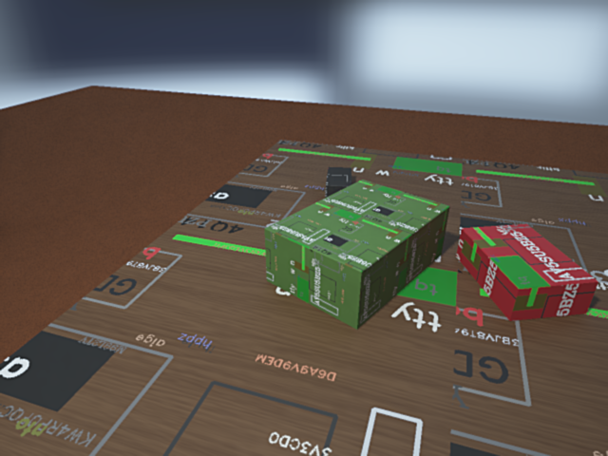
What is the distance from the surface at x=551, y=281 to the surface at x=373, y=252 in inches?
6.4
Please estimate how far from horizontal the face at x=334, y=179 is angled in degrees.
0
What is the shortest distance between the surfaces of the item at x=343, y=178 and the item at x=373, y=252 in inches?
2.9
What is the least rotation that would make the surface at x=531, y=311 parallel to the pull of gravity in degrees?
0
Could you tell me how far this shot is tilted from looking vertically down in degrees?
62
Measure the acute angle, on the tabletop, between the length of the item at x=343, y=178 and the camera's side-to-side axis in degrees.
85
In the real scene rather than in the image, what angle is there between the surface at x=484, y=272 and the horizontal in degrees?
90
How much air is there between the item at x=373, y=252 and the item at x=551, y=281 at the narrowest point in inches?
0.6
